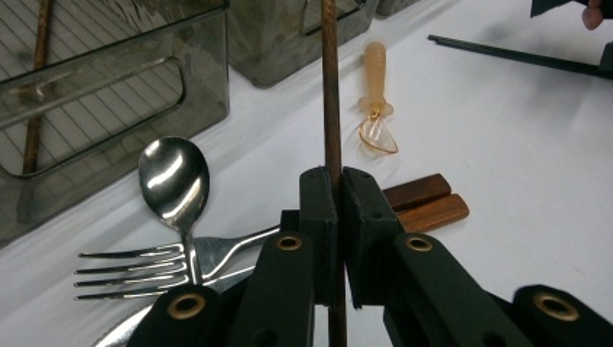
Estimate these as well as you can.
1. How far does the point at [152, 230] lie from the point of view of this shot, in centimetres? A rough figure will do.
16 centimeters
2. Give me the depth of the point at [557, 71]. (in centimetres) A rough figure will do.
32 centimeters
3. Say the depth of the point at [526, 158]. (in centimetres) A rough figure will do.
24 centimeters
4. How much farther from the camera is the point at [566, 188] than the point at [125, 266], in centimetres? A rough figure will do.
8 centimeters
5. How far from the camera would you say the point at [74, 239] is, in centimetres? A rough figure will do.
15 centimeters
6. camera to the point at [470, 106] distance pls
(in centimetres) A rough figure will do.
27 centimeters
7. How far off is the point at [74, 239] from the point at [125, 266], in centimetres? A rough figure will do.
3 centimeters
